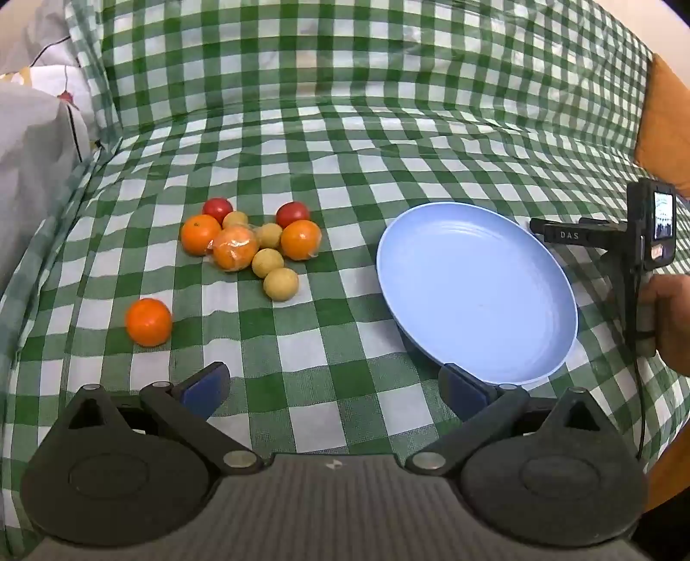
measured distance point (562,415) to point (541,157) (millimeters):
601
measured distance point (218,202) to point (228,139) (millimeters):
178
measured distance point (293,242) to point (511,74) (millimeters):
603
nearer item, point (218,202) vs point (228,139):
point (218,202)
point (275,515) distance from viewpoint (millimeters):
44
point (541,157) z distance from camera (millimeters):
482
